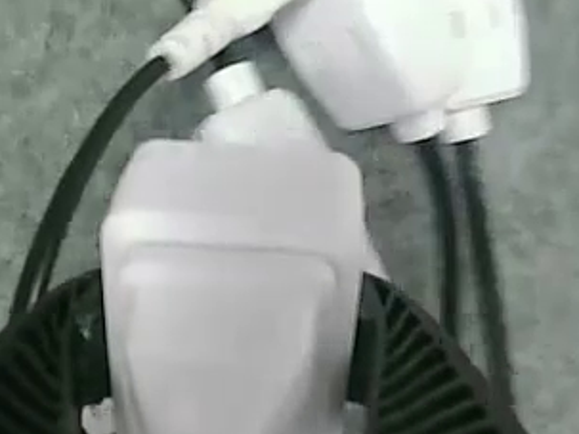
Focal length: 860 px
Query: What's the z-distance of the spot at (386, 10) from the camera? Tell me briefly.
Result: The spot at (386, 10) appears at a camera distance of 16.7 centimeters.
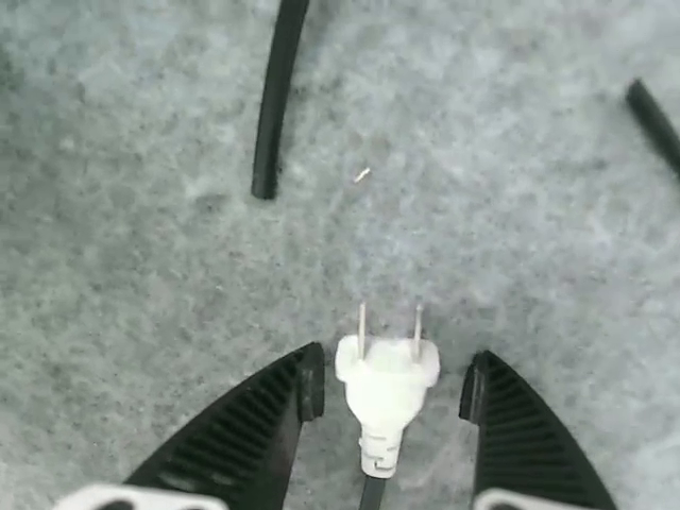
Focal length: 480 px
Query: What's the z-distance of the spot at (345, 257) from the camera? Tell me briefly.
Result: The spot at (345, 257) appears at a camera distance of 11.7 centimeters.
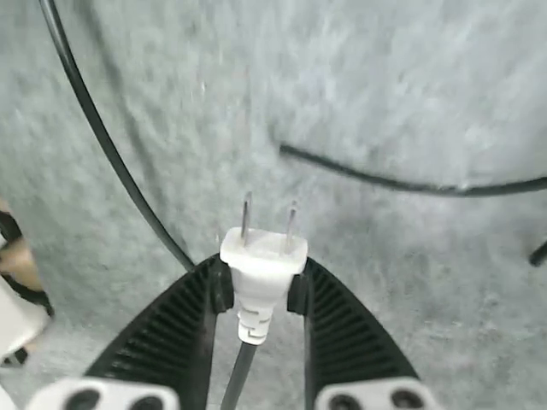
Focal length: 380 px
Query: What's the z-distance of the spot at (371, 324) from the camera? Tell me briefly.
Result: The spot at (371, 324) appears at a camera distance of 9.6 centimeters.
